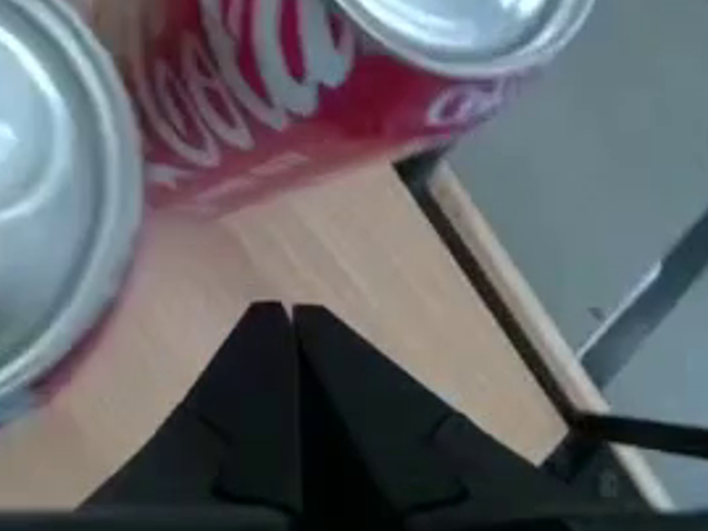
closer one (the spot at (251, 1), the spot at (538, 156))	the spot at (251, 1)
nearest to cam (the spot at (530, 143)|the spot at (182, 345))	the spot at (182, 345)
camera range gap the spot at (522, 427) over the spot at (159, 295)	5.4 cm
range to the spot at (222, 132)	14.0 cm
